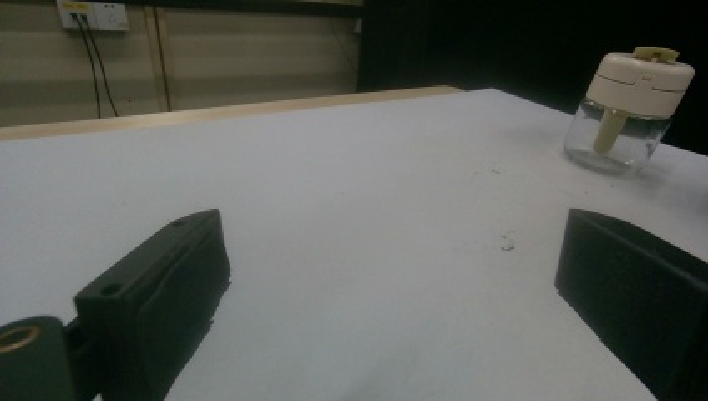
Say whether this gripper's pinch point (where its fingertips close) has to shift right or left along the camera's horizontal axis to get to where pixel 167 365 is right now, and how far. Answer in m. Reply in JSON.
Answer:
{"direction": "left", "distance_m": 0.043}

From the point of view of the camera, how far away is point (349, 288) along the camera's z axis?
0.21m

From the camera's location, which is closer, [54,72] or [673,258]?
[673,258]

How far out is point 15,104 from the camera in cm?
112.7

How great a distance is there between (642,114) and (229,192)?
393mm

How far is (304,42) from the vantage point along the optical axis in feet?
5.29

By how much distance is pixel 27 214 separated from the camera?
0.745 feet

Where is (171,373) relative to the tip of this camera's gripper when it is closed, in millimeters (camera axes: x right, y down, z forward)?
(-43, 24, -48)

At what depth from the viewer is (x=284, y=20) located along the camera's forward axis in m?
1.51

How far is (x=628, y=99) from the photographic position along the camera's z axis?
35.4 cm

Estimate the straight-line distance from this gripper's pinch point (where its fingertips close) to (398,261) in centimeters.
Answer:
12.6

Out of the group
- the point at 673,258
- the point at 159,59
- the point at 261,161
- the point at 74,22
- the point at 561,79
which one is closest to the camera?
the point at 673,258

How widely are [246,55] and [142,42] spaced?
0.38 m

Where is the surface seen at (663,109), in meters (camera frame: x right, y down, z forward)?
(0.299, -0.088, 0.347)

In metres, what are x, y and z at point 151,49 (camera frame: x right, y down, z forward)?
(-0.722, -0.539, 1.279)

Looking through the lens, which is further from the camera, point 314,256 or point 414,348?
point 314,256

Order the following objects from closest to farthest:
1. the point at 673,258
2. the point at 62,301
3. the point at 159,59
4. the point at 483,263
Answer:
the point at 673,258 → the point at 62,301 → the point at 483,263 → the point at 159,59

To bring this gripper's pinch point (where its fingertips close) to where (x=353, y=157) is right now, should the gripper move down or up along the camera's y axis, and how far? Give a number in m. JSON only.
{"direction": "up", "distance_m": 0.049}

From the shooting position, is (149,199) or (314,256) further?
(149,199)

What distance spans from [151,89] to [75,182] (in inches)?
50.08

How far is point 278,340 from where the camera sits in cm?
17.4

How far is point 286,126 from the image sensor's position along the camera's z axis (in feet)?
1.31

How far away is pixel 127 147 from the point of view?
0.32m

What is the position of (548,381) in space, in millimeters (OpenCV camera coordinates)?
(94, 87, 173)

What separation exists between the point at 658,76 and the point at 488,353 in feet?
1.07

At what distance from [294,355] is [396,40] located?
5.095 feet

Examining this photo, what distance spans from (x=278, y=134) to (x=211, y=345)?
0.827 ft
